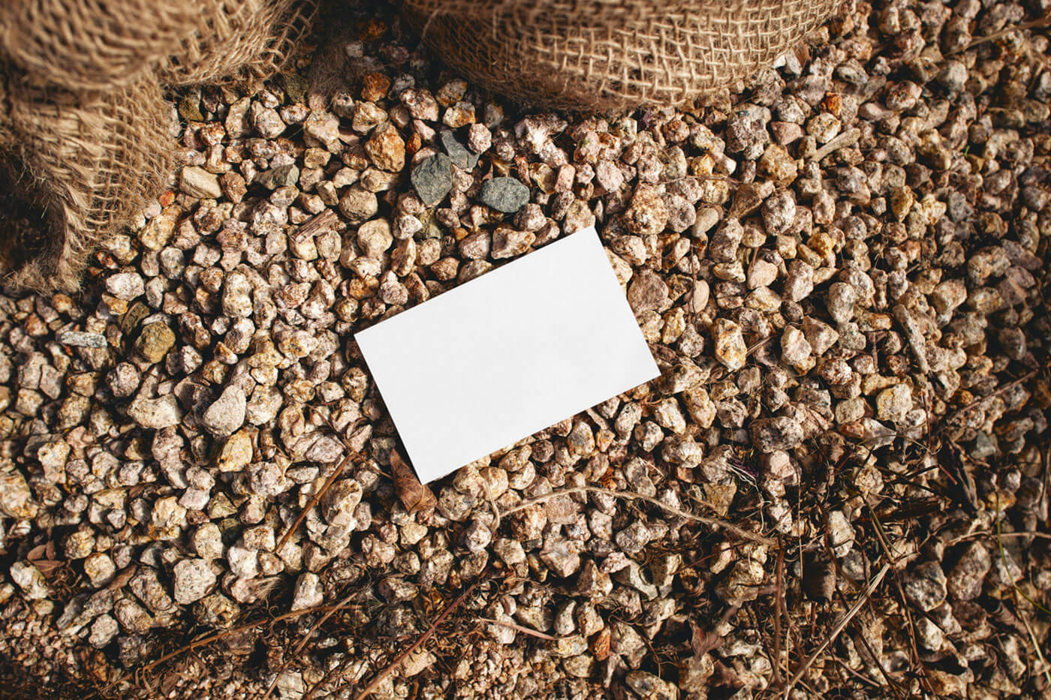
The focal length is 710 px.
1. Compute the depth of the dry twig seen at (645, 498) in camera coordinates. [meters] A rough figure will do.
0.24 meters or so.
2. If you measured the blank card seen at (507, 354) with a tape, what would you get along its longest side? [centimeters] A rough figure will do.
About 9 centimeters.
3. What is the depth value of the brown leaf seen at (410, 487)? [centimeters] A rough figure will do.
Roughly 23 centimeters.
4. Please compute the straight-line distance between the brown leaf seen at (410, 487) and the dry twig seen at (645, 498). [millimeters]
78 millimeters
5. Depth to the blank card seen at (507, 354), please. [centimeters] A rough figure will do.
24 centimeters.
